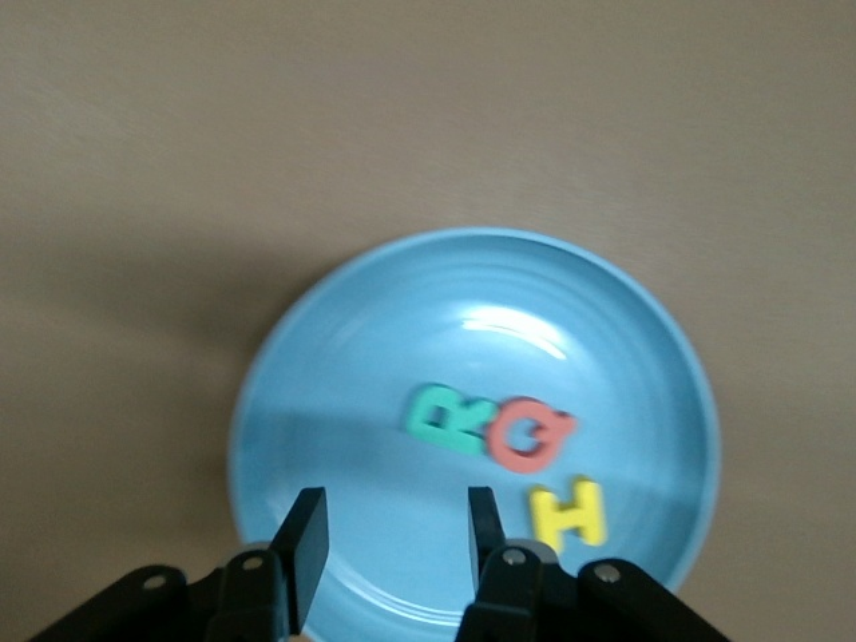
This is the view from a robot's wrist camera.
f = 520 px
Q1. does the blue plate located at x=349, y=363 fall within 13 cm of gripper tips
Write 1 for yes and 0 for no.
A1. 1

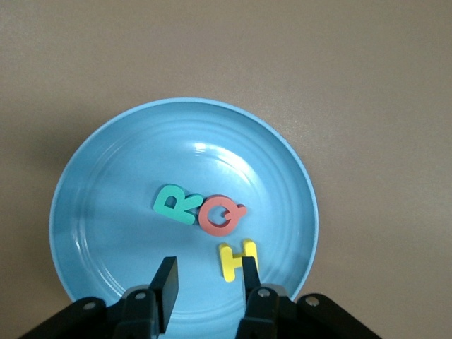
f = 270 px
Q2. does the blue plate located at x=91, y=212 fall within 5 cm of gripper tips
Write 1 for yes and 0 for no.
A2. 0

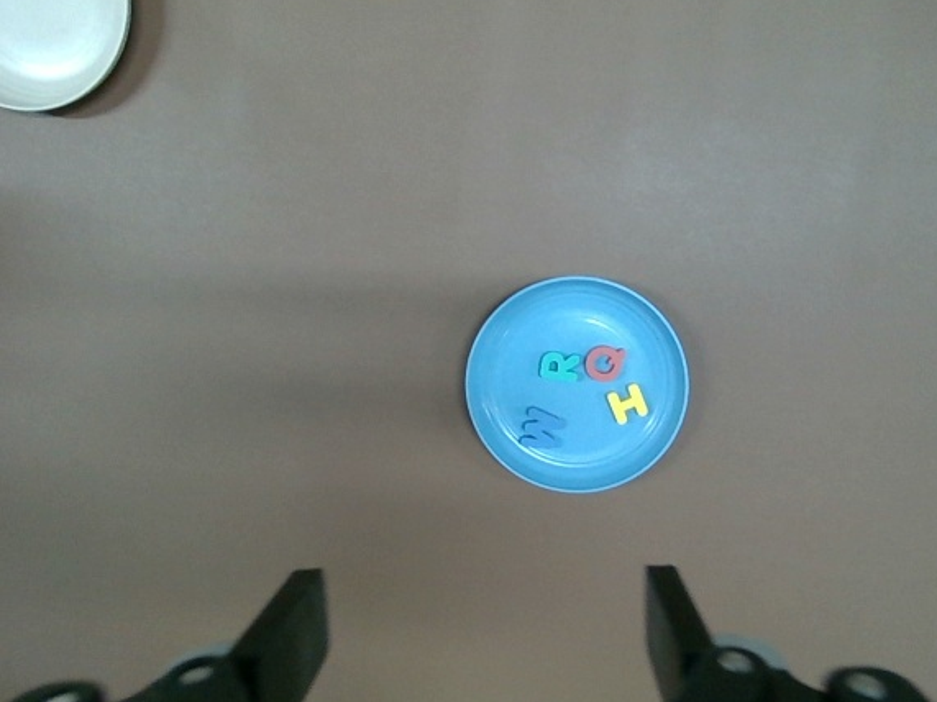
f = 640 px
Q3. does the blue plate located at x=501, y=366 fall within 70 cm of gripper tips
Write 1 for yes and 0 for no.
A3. 1

